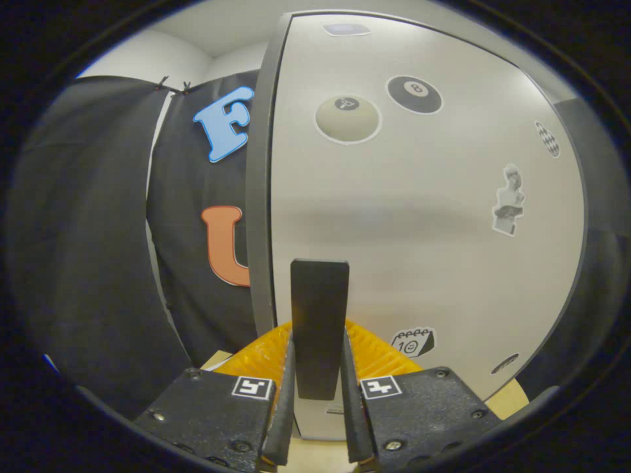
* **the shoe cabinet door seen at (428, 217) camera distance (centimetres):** 12.8
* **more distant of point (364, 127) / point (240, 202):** point (240, 202)
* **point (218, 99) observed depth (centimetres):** 65.7
